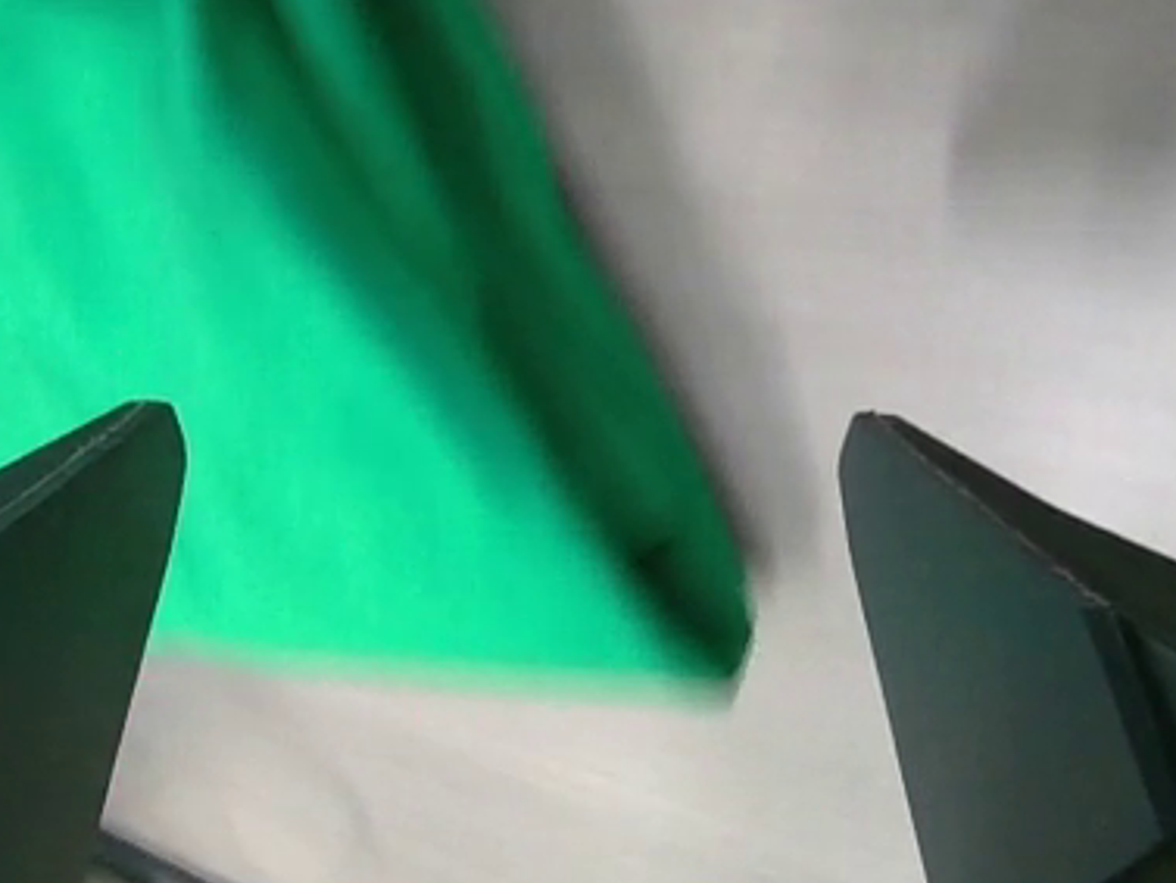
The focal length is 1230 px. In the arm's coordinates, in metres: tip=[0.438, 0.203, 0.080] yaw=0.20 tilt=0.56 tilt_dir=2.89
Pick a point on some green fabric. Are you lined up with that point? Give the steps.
Green fabric: at (73, 23)
Spot straight below the gripper: (699, 196)
Error right in the image: about -0.096 m
Error up in the image: about 0.019 m
Image right, in the arm's axes = (cos(yaw), sin(yaw)) = (cos(0.20), sin(0.20)) = (0.980, 0.199)
Image up, in the arm's axes = (-sin(yaw), cos(yaw)) = (-0.199, 0.980)
Move = error right * image right + error up * image up = -0.096 * (0.980, 0.199) + 0.019 * (-0.199, 0.980) = (-0.098, 0.000) m
Target = tip + move = (0.438, 0.203) + (-0.098, 0.000) = (0.340, 0.203) m
Distance to move = sqrt((-0.098)^2 + 0.000^2) = 0.098 m
Lined up (within 0.02 m)? 0.098 >= 0.02, so no
